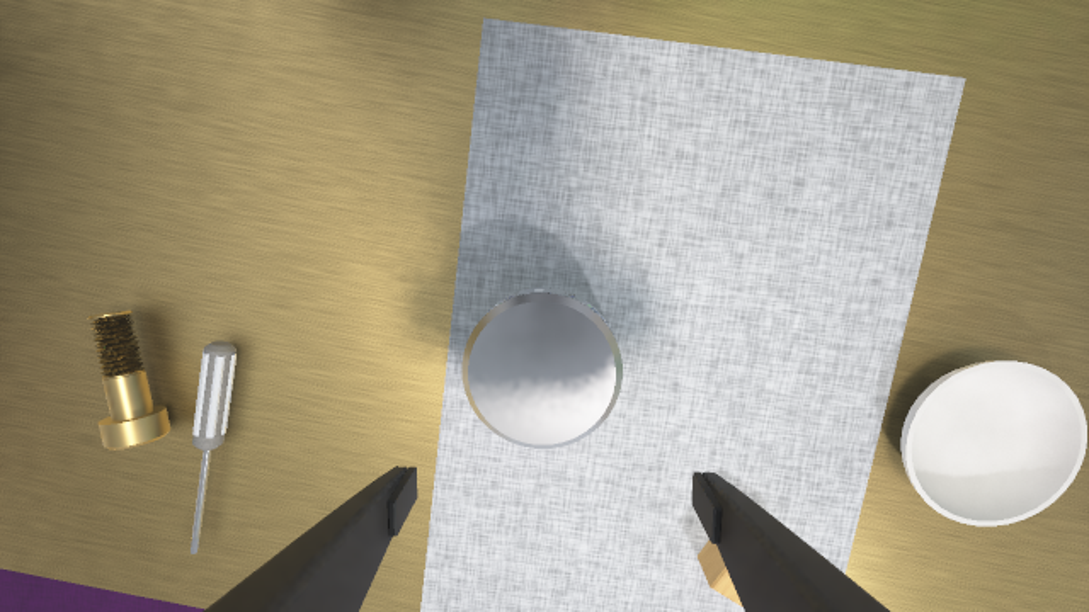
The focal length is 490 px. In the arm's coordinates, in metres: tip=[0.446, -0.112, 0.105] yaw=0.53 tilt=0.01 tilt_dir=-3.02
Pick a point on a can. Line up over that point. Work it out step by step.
Can: at (541, 368)
Going straight down, the gripper lands at: (558, 370)
Offset right in the image ≈ -0.009 m
Offset up in the image ≈ 0.001 m
Image right, in the arm's axes = (cos(yaw), sin(yaw)) = (cos(0.53), sin(0.53)) = (0.863, 0.506)
Image up, in the arm's axes = (-sin(yaw), cos(yaw)) = (-0.506, 0.863)
Move = offset right × image right + offset up × image up = -0.009 × (0.863, 0.506) + 0.001 × (-0.506, 0.863) = (-0.008, -0.004) m
Target = tip + move = (0.446, -0.112) + (-0.008, -0.004) = (0.438, -0.116) m
Length of the move = √((-0.008)² + (-0.004)²) = 0.009 m
Lined up to begin with (within 0.02 m)? 0.009 < 0.02, so yes
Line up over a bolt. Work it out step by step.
Bolt: at (126, 386)
Going straight down, the gripper lands at: (558, 370)
Offset right in the image ≈ -0.246 m
Offset up in the image ≈ -0.020 m
Image right, in the arm's axes = (cos(yaw), sin(yaw)) = (cos(0.53), sin(0.53)) = (0.863, 0.506)
Image up, in the arm's axes = (-sin(yaw), cos(yaw)) = (-0.506, 0.863)
Move = offset right × image right + offset up × image up = -0.246 × (0.863, 0.506) + (-0.020) × (-0.506, 0.863) = (-0.202, -0.142) m
Target = tip + move = (0.446, -0.112) + (-0.202, -0.142) = (0.244, -0.254) m
Length of the move = √((-0.202)² + (-0.142)²) = 0.247 m
Lined up to begin with (within 0.02 m)? 0.247 ≥ 0.02, so no
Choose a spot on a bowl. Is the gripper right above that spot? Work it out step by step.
Bowl: at (994, 442)
Going straight down, the gripper lands at: (558, 370)
Offset right in the image ≈ 0.251 m
Offset up in the image ≈ -0.046 m
Image right, in the arm's axes = (cos(yaw), sin(yaw)) = (cos(0.53), sin(0.53)) = (0.863, 0.506)
Image up, in the arm's axes = (-sin(yaw), cos(yaw)) = (-0.506, 0.863)
Move = offset right × image right + offset up × image up = 0.251 × (0.863, 0.506) + (-0.046) × (-0.506, 0.863) = (0.240, 0.087) m
Target = tip + move = (0.446, -0.112) + (0.240, 0.087) = (0.686, -0.025) m
Length of the move = √(0.240² + 0.087²) = 0.255 m
Lined up (within 0.02 m)? 0.255 ≥ 0.02, so no
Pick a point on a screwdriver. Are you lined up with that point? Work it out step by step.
Screwdriver: at (211, 415)
Going straight down, the gripper lands at: (558, 370)
Offset right in the image ≈ -0.202 m
Offset up in the image ≈ -0.038 m
Image right, in the arm's axes = (cos(yaw), sin(yaw)) = (cos(0.53), sin(0.53)) = (0.863, 0.506)
Image up, in the arm's axes = (-sin(yaw), cos(yaw)) = (-0.506, 0.863)
Move = offset right × image right + offset up × image up = -0.202 × (0.863, 0.506) + (-0.038) × (-0.506, 0.863) = (-0.155, -0.135) m
Target = tip + move = (0.446, -0.112) + (-0.155, -0.135) = (0.291, -0.247) m
Length of the move = √((-0.155)² + (-0.135)²) = 0.206 m
Lined up (within 0.02 m)? 0.206 ≥ 0.02, so no
